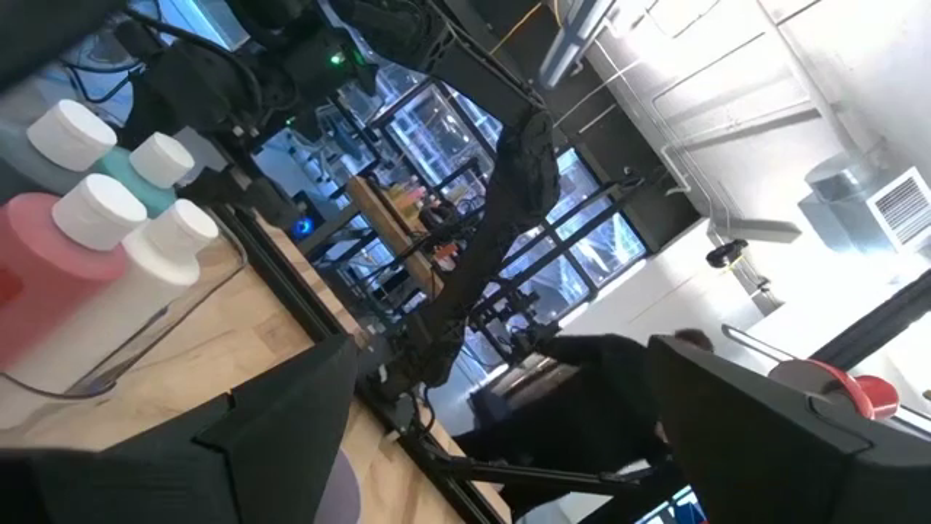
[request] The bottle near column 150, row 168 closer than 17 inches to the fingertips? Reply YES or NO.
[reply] YES.
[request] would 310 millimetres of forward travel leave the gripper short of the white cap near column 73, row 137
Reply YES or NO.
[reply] NO.
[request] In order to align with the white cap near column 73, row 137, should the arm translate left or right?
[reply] Left.
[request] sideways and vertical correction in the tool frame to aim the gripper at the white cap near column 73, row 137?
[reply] 7.8 inches left; 1.5 inches up.
